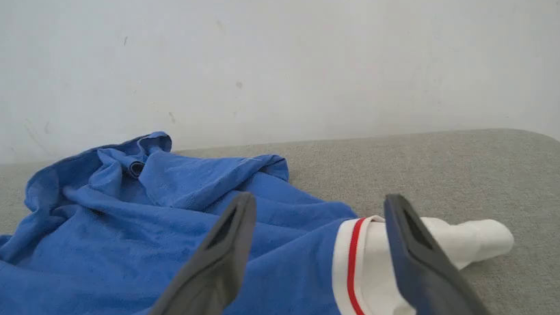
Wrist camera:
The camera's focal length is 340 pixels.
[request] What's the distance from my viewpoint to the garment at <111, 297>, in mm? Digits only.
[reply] 245
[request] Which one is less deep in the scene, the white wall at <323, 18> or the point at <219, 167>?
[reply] point at <219, 167>
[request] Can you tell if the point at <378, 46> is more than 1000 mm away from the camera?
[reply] no
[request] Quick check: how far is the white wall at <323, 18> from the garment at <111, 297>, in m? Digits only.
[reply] 0.402
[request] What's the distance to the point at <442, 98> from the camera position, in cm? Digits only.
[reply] 49.9
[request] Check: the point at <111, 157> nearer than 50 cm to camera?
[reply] yes
